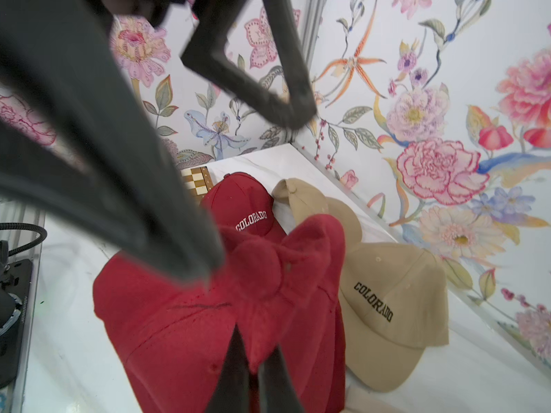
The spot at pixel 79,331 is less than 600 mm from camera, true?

yes

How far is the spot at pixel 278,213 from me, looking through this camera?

572 mm

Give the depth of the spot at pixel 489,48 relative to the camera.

397 mm

